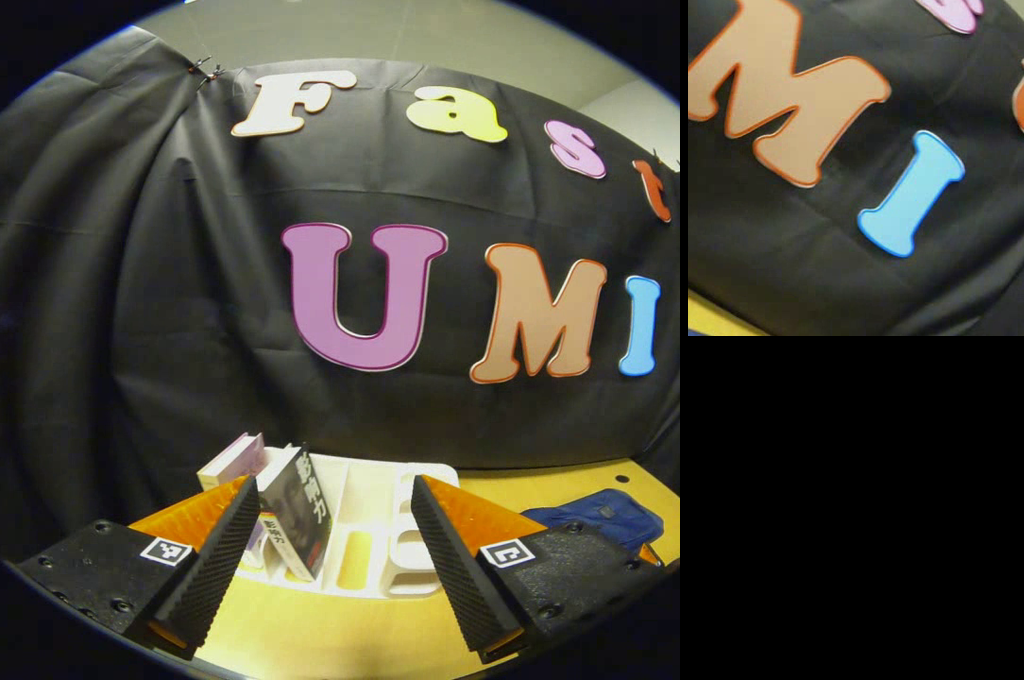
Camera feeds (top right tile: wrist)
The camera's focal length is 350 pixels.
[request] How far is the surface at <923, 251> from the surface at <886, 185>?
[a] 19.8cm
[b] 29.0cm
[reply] [a]
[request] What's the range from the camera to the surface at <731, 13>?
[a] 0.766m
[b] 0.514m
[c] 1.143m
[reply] [b]
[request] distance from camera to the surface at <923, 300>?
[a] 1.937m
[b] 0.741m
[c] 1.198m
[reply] [b]
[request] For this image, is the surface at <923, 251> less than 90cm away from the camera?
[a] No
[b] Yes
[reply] [b]
